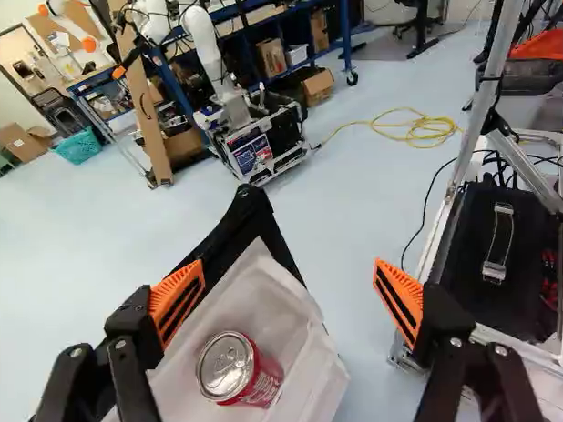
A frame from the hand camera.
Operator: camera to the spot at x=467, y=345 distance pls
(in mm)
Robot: 103 millimeters.
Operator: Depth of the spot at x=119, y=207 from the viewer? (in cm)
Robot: Around 203.5 centimeters.
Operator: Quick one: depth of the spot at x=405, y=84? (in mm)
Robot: The spot at x=405, y=84 sits about 2125 millimeters away.
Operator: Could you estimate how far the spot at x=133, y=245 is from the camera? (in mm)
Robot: About 1591 millimeters.
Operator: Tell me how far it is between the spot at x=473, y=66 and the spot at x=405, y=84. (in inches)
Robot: Estimated: 24.8 inches.
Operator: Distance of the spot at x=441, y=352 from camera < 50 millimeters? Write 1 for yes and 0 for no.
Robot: 0
